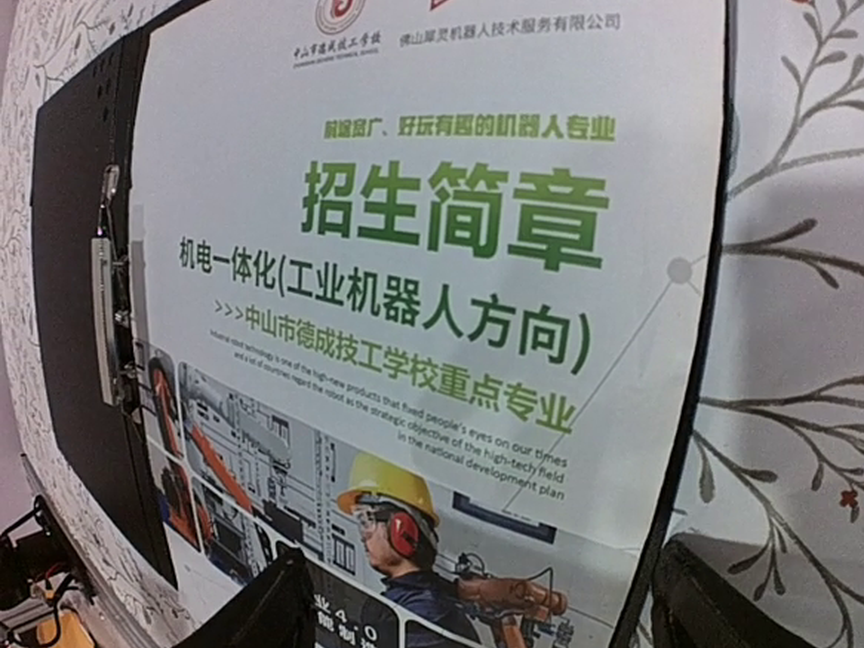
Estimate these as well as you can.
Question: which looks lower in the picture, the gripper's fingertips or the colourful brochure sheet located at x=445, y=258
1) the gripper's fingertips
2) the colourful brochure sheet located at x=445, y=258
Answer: 1

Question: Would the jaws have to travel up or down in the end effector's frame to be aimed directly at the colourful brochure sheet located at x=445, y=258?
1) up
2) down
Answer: 1

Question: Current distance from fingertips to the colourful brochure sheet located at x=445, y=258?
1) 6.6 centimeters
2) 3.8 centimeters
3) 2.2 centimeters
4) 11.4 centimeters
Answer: 1

